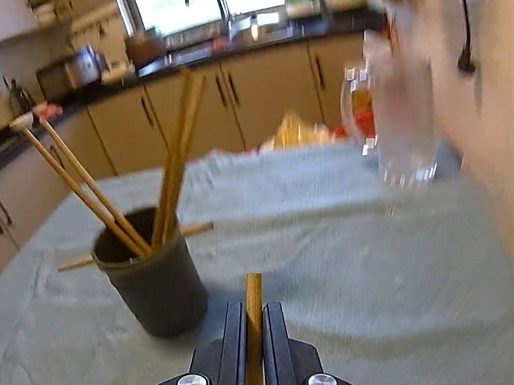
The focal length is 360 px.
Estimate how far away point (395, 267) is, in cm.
31.5
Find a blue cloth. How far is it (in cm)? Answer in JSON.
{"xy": [407, 296], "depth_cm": 28.4}
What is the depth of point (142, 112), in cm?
155.9
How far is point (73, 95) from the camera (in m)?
1.544
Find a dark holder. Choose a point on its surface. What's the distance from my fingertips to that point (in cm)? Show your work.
Where the fingertips would meet: at (250, 317), depth ≈ 12.9 cm
Dark holder: at (161, 289), depth ≈ 28.6 cm
Ahead = object depth - fingertip depth = 28.6 - 12.9 = 15.7 cm
Right of the fingertips ≈ -7.2 cm
Down from the fingertips ≈ 2.1 cm
Distance = √(ahead² + right² + down²) = √(15.7² + (-7.2)² + 2.1²) = 17.4 cm
